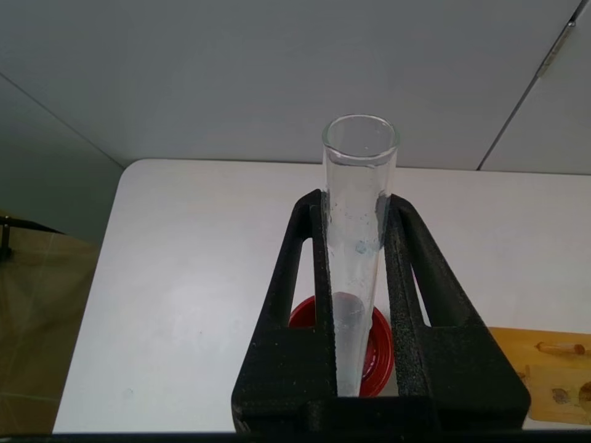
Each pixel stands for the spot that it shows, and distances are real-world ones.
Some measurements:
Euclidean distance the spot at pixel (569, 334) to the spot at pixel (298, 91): 12.5 inches.
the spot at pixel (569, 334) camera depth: 13.2 inches.
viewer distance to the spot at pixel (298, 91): 12.3 inches.
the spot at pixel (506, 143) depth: 13.6 inches.
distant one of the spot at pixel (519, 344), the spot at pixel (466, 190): The spot at pixel (466, 190).
